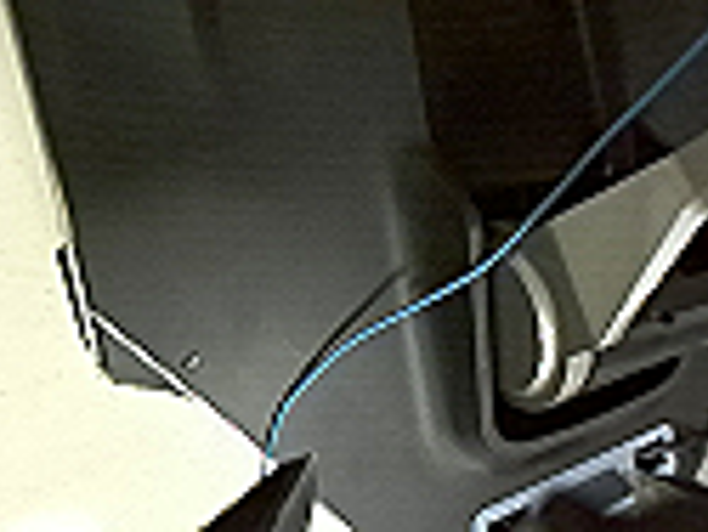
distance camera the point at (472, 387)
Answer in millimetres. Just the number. 336
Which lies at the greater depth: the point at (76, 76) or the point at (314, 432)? point at (314, 432)
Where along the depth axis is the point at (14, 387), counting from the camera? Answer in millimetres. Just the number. 559
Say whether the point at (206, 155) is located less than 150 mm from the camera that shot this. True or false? False
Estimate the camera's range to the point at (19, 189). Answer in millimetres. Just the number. 527
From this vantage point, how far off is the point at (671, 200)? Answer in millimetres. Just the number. 231
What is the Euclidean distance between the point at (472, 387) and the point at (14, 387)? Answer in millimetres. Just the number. 487
